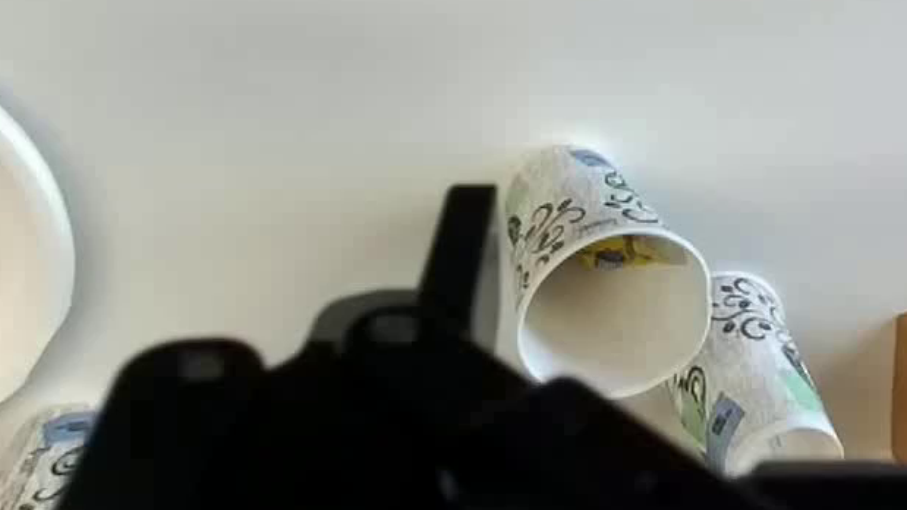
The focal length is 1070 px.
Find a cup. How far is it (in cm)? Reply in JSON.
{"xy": [748, 402], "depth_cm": 53.0}
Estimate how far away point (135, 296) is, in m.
0.530
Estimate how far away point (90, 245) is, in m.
0.513
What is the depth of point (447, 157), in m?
0.535
